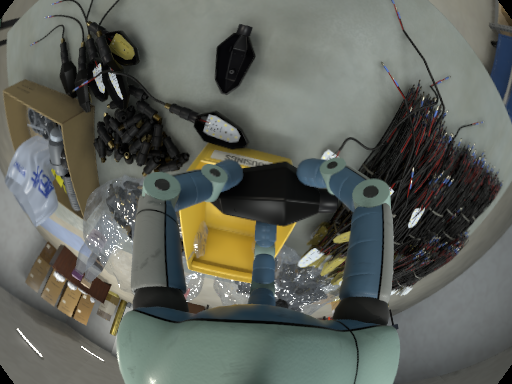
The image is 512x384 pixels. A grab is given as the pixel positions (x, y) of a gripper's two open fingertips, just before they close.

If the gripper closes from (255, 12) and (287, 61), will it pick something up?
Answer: No

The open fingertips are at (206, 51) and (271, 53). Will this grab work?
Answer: Yes

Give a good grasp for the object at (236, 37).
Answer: [[211, 58], [264, 63]]

